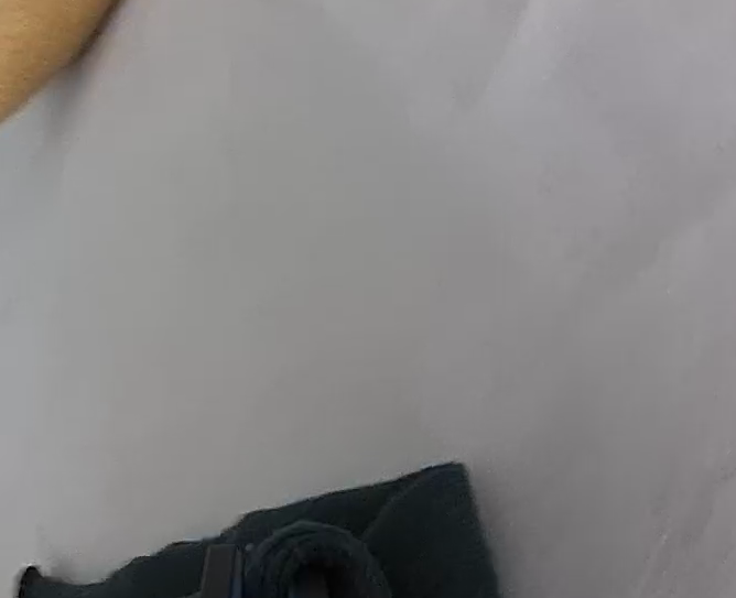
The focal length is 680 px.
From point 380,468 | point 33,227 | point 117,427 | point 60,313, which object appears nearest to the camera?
point 380,468

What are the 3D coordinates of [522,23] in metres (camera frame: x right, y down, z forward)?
(0.040, -0.068, 0.154)

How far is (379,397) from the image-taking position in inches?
6.32

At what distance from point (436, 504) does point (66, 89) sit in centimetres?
55.8

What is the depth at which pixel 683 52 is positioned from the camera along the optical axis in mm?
118

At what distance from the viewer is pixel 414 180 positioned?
0.563 feet

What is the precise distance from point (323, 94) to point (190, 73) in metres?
0.132

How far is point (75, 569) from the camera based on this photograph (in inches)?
10.48

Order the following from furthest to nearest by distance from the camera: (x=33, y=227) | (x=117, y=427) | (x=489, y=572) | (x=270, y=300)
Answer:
1. (x=33, y=227)
2. (x=117, y=427)
3. (x=270, y=300)
4. (x=489, y=572)

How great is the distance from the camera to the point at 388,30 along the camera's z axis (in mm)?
198

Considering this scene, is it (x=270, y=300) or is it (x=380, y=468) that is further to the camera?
(x=270, y=300)

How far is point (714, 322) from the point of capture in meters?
0.104

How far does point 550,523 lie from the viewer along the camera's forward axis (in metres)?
0.118

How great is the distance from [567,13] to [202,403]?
16.6cm

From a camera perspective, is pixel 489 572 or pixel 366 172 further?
pixel 366 172

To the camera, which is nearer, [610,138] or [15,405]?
[610,138]

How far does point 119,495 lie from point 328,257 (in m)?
0.141

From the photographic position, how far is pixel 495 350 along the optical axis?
139 mm

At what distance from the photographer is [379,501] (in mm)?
141

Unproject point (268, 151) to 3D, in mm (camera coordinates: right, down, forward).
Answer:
(-34, -53, 234)

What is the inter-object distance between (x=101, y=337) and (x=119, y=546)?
0.368ft

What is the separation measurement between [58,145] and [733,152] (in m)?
0.520

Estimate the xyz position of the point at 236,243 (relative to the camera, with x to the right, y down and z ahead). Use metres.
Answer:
(-0.046, -0.020, 0.233)
